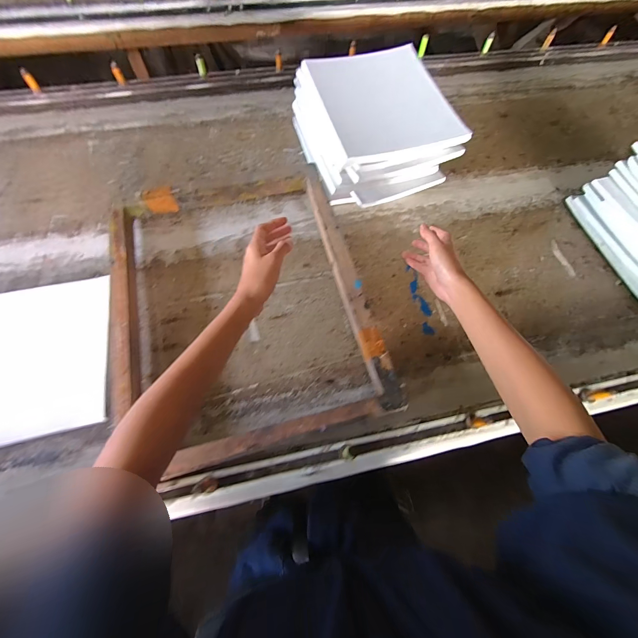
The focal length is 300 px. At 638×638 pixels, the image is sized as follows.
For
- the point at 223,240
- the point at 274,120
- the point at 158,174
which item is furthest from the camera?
the point at 274,120

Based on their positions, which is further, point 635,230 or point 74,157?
point 74,157

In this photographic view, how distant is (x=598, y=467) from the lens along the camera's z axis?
9.63 inches

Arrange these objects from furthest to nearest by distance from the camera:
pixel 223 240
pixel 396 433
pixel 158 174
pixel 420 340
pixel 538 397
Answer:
pixel 158 174, pixel 223 240, pixel 420 340, pixel 396 433, pixel 538 397

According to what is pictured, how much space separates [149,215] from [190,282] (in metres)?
0.170

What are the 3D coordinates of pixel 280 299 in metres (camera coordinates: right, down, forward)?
(-0.069, -0.036, 0.545)

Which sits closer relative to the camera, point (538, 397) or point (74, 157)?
point (538, 397)

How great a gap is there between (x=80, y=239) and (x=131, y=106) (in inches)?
15.26

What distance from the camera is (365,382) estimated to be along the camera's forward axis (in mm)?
495

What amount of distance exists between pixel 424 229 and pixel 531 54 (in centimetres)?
85.8

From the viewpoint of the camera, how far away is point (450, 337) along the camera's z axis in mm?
528

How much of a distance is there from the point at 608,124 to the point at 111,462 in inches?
48.43

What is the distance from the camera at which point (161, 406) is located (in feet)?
0.941

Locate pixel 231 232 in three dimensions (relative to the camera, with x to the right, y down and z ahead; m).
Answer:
(-0.174, -0.173, 0.599)

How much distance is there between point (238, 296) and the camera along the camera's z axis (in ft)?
1.118

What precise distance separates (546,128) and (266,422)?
93.8 centimetres

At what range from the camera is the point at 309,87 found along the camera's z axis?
0.549 metres

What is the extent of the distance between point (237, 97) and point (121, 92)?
0.882ft

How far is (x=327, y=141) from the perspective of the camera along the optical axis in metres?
0.535

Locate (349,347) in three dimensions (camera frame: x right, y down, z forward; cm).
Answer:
(5.2, 4.9, 51.9)

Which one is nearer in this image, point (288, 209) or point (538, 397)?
point (538, 397)

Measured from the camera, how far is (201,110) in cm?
74.3

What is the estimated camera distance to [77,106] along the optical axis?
70.4 cm
